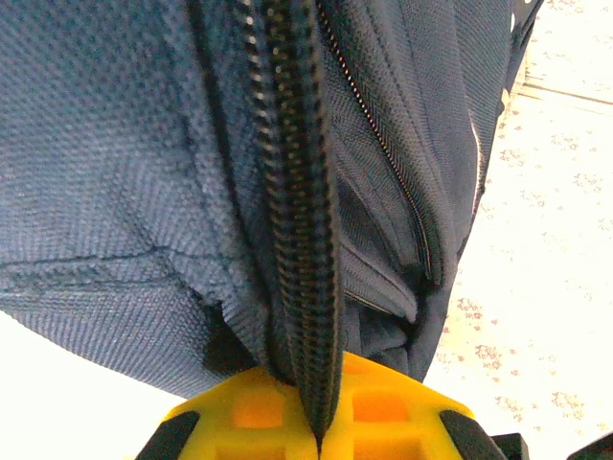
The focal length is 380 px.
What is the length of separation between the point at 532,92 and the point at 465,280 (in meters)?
0.38

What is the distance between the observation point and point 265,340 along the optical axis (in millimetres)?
75

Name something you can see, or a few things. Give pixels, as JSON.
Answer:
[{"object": "zipper track", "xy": [296, 192]}]

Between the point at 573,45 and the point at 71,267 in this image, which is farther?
the point at 573,45

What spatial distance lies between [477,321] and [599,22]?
49.7 cm

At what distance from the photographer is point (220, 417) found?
0.06 meters

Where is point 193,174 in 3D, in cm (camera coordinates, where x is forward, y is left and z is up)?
(6.1, 1.8, 0.9)

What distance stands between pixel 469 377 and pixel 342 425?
2.405 feet

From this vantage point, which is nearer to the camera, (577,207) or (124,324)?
(124,324)

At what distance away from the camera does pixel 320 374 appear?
0.212 feet

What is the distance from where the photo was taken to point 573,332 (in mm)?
623

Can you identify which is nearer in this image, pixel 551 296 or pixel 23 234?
pixel 23 234

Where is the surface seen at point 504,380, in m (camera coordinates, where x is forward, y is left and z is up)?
(0.657, -0.354, -0.266)

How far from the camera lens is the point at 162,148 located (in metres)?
0.06

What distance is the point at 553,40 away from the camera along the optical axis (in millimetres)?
588

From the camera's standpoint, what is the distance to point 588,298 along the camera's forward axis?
2.043 feet

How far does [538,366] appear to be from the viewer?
0.64 metres

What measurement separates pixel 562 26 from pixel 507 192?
27.6 cm
